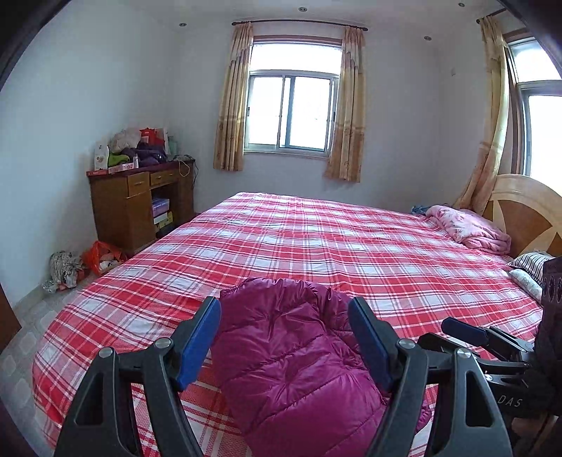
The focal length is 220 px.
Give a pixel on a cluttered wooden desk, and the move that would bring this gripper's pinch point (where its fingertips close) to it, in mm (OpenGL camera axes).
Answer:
[141, 204], offset (-1181, 353, -1368)

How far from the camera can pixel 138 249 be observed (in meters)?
1.538

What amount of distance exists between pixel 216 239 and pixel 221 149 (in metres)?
1.773

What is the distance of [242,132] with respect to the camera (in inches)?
82.00

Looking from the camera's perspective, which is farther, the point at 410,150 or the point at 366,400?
the point at 410,150

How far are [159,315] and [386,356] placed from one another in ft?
1.340

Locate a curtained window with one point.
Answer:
[292, 109]

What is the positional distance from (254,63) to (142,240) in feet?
7.403

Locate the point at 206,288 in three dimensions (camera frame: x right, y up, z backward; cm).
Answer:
(-17.6, -10.6, -46.8)

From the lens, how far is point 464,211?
4.018ft

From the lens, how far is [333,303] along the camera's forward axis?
33.1cm

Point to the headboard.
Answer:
(527,211)

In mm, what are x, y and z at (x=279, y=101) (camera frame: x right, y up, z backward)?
(-47, 1564, -2039)

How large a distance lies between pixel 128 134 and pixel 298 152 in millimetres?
1777

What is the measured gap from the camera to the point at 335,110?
1.888 metres

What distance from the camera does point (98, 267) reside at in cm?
118.8

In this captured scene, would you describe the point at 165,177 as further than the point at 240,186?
No

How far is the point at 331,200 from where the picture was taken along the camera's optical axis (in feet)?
7.494

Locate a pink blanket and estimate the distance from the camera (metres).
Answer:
(467, 229), 0.913 metres

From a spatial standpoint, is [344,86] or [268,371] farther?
[344,86]

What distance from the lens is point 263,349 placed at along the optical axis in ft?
0.830

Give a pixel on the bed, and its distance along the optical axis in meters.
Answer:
(351,246), 0.772 meters
